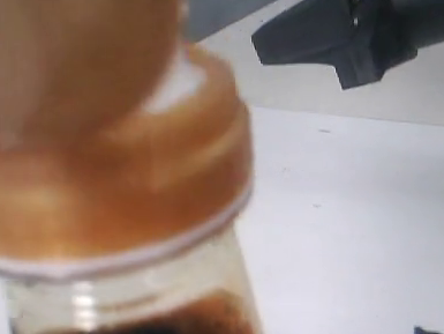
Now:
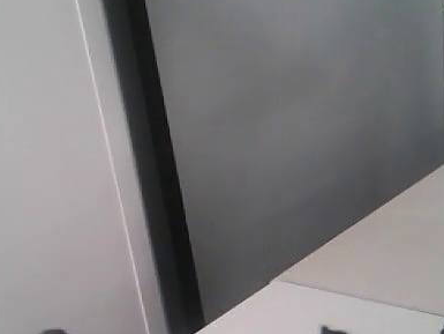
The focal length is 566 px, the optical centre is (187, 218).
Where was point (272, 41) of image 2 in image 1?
out of view
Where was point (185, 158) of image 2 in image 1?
out of view
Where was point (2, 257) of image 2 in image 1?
out of view
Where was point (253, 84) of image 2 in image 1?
out of view
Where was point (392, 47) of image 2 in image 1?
out of view
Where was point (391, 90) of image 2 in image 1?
out of view
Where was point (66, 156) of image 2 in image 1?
out of view
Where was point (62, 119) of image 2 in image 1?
out of view
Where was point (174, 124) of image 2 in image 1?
out of view
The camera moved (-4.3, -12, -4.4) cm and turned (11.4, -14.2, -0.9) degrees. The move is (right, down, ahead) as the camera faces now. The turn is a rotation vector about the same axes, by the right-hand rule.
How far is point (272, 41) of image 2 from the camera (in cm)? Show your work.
In image 1: out of view, so can't triangulate
Estimated depth: about 137.4 cm
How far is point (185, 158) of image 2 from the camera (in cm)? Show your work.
In image 1: out of view, so can't triangulate
Estimated depth: about 122.5 cm
